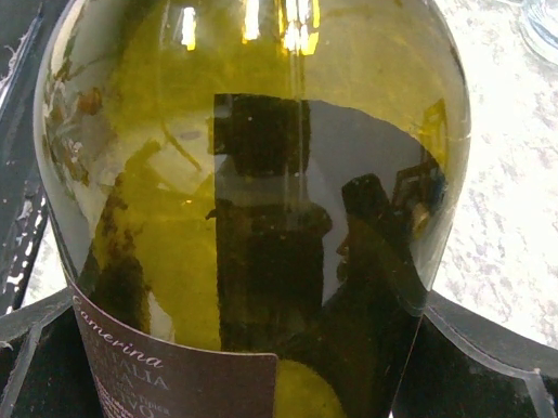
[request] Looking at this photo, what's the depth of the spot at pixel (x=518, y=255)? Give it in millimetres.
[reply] 292 millimetres
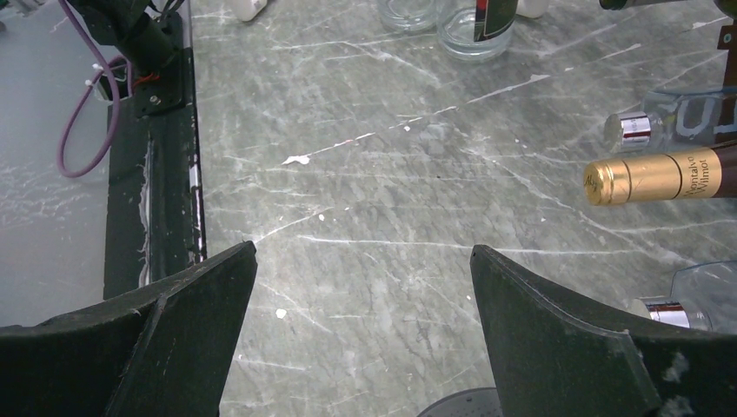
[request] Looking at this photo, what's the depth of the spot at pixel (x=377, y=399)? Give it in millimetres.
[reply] 327 millimetres
